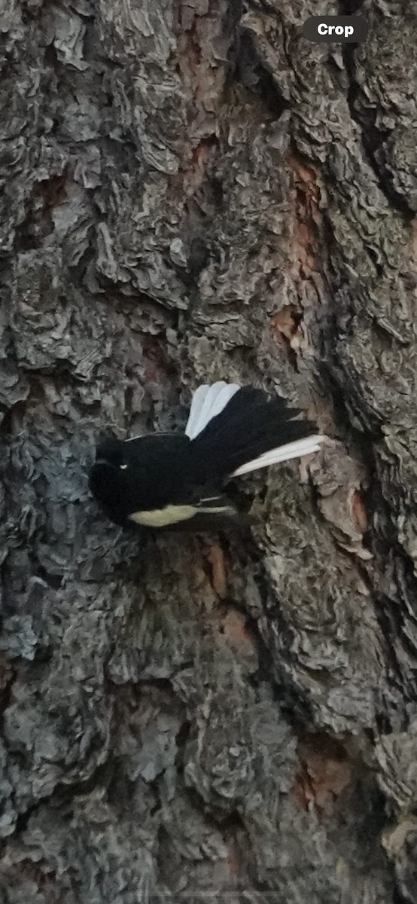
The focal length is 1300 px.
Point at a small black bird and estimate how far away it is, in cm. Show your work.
Location: (198, 458)
Edge pixels: (98, 502), (297, 413)
Apparent size = sqrt((297 - 98)^2 + (502 - 413)^2) = 218 px
Actual size ≈ 11.6 cm
Depth = focal length * actual size / apparent size = 1300 * 11.6 / 218 = 69.2 cm
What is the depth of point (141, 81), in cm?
70.4
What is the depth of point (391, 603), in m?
0.72
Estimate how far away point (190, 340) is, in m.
0.71
